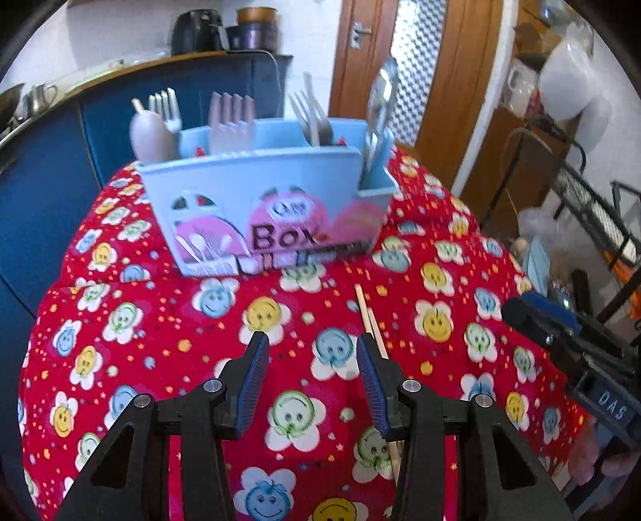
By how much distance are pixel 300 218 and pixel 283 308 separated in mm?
67

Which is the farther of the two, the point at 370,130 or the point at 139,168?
the point at 370,130

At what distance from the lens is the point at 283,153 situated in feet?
0.424

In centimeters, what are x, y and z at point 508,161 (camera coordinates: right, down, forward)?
(83.3, -48.6, 73.9)

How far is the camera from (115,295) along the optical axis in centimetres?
16.8

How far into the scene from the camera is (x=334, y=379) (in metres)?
0.150

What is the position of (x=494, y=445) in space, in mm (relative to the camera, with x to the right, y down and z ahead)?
(52, 49, 44)

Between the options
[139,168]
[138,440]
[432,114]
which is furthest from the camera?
[432,114]

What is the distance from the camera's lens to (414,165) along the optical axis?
1.326 feet

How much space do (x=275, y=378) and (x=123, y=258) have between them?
0.209 m

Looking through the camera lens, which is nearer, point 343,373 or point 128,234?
point 343,373

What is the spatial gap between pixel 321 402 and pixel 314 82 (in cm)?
157.6

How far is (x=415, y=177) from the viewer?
362 mm

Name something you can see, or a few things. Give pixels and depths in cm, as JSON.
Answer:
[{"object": "light blue utensil caddy", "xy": [257, 200], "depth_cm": 15.1}]

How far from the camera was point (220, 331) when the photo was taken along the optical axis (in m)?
0.165

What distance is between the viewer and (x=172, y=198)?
13.4cm

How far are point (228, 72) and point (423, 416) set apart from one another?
45.36 inches

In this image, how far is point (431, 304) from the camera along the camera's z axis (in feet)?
0.636
